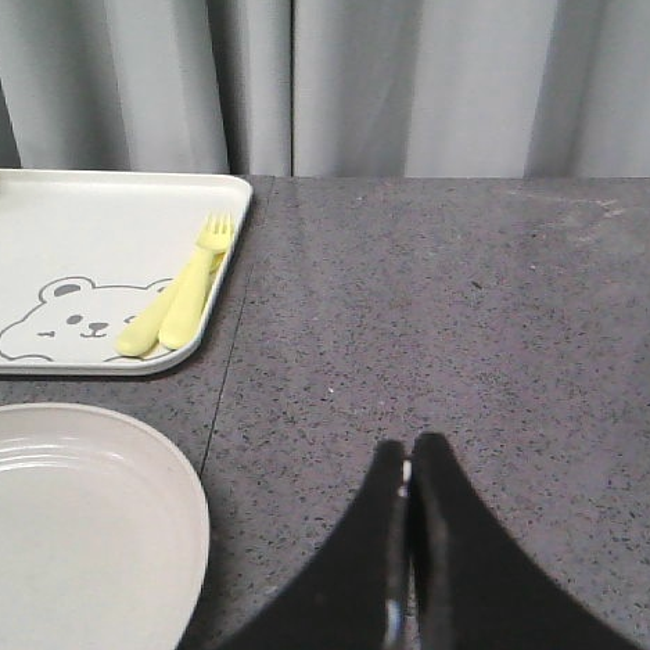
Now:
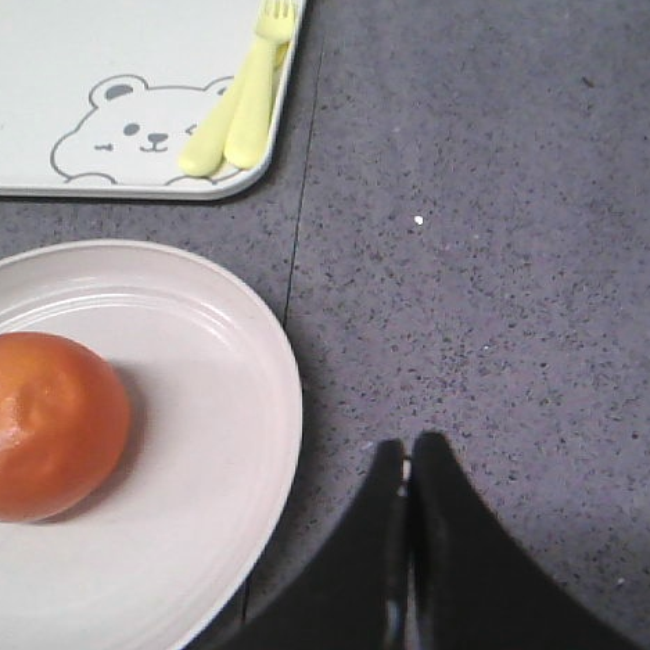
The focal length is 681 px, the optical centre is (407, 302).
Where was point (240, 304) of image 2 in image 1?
[158, 457]
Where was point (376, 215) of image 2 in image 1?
[292, 386]
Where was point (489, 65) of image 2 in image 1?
[395, 272]
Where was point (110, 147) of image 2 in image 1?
[52, 334]
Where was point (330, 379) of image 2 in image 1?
[239, 529]
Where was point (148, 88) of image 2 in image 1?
[95, 287]
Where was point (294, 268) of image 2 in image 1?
[213, 432]
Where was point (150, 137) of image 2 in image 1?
[91, 326]
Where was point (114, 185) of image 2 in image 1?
[51, 363]
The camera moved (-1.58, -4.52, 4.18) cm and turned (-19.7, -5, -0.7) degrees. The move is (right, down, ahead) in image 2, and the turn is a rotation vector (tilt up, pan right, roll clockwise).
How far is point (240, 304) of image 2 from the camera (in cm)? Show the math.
Match in image 1: (158, 457)
Lens distortion: small
With the camera's turn undone = (158, 457) rotated by (19.7, 5, 0.7) degrees = (227, 216)
Disparity in y = 216 − 304 = -88 px
Pixels from centre = 216 − 302 = -86 px
Depth = (focal length × move down − pixels from centre × move ahead) ÷ disparity = (681 × (-4.52) − (-86) × 4.18) ÷ (-88) = (-3078.12 − (-359.48)) ÷ (-88) = -2718.64 ÷ (-88) = 30.9 cm
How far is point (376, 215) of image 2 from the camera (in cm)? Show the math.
Match in image 1: (292, 386)
Lens distortion: small
With the camera's turn undone = (292, 386) rotated by (19.7, 5, 0.7) degrees = (352, 148)
Disparity in y = 148 − 215 = -67 px
Pixels from centre = 148 − 302 = -154 px
Depth = (focal length × move down − pixels from centre × move ahead) ÷ disparity = (681 × (-4.52) − (-154) × 4.18) ÷ (-67) = (-3078.12 − (-643.72)) ÷ (-67) = -2434.4 ÷ (-67) = 36.3 cm
